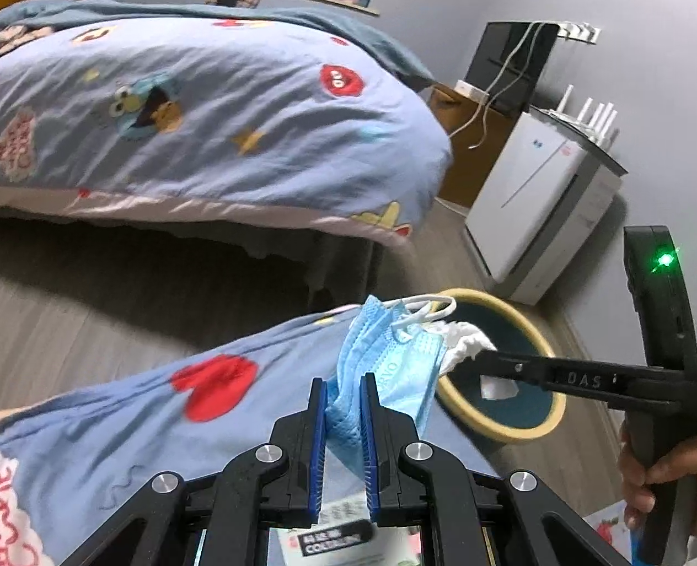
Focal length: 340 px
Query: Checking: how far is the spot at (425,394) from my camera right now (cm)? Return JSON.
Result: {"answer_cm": 13.8}
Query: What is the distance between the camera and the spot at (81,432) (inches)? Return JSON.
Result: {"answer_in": 8.4}
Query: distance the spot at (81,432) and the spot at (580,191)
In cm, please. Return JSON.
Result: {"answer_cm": 115.3}
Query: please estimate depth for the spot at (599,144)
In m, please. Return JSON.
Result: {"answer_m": 0.816}
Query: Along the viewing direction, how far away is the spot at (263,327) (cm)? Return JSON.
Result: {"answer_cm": 67.7}
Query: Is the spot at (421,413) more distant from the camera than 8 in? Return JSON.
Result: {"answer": false}
